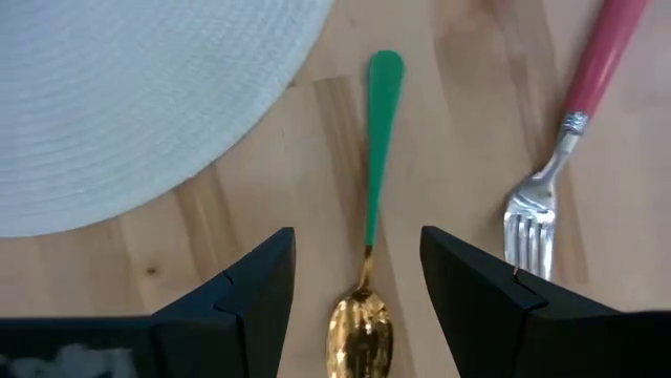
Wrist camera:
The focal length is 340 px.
hand lined up w/ the fork to within 1.5 in? Format: JSON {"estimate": false}
hand lined up w/ the pink handle at x=585, y=88 to within 2 in? Format: JSON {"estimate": false}
hand lined up w/ the green-handled spoon to within 1 in? Format: JSON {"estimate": false}
hand lined up w/ the green handle at x=385, y=68 to within 0.9 in? Format: JSON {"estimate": false}
Give the depth of the green-handled spoon relative to the camera. Report lengths in inches. Format: JSON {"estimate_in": 6.6}
